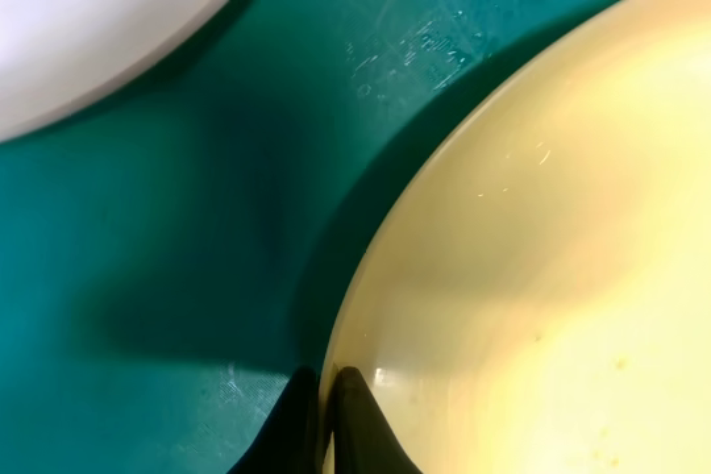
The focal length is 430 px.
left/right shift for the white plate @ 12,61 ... left by 56 millimeters
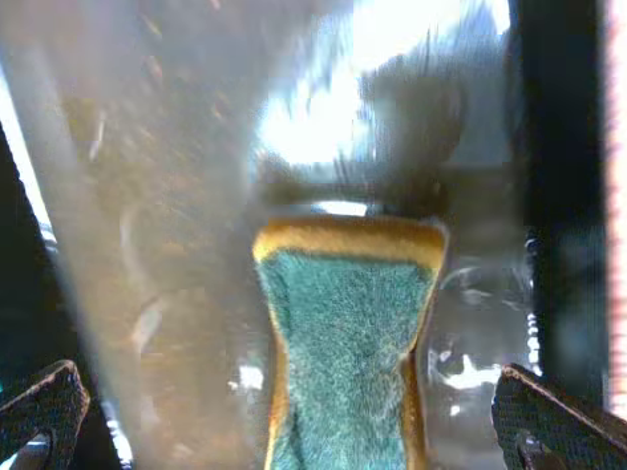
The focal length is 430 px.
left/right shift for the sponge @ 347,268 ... right by 17 millimeters
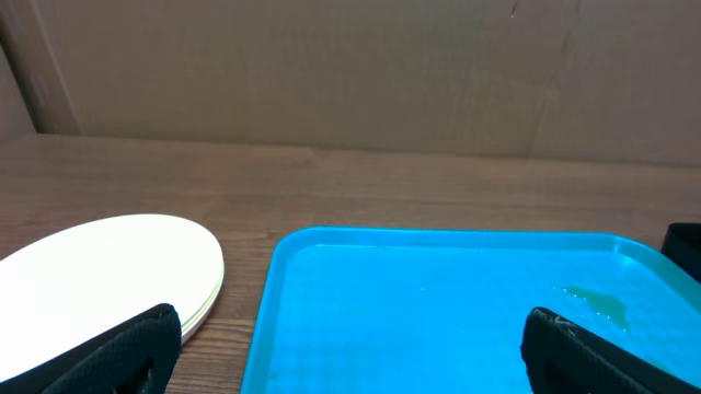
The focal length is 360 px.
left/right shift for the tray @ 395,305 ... right by 38 millimeters
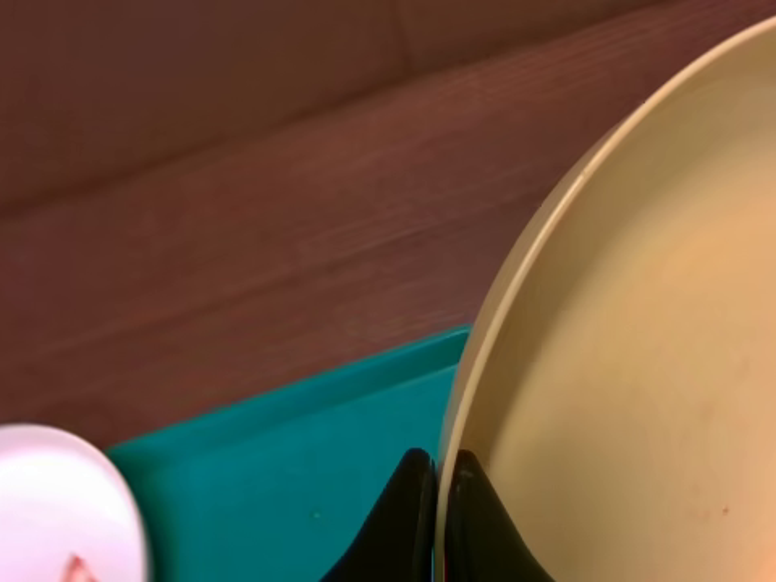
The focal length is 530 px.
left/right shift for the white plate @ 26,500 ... left by 231 millimeters
